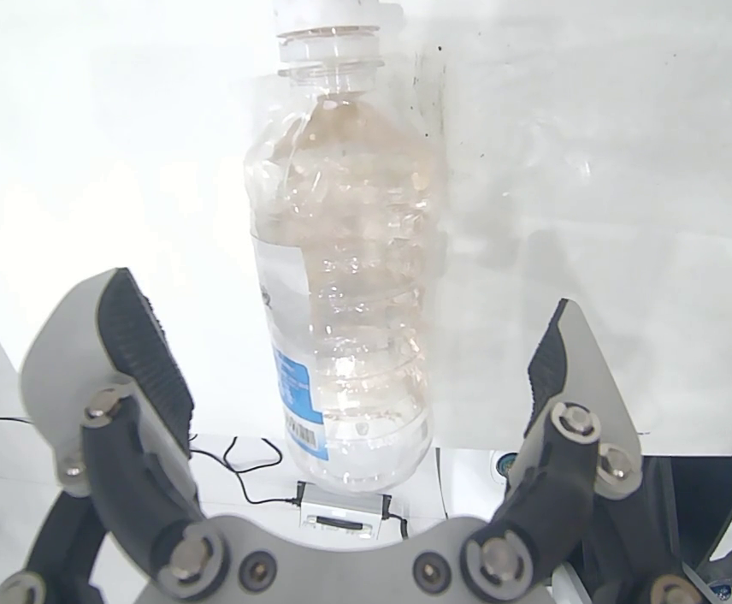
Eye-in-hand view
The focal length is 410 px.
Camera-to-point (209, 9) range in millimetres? 136 millimeters
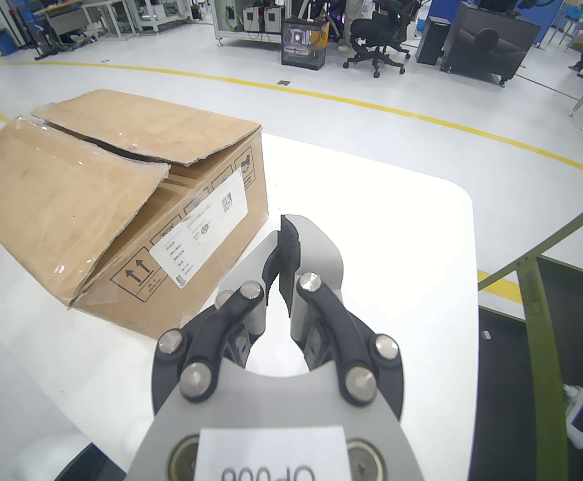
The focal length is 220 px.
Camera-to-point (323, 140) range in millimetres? 1571 millimeters
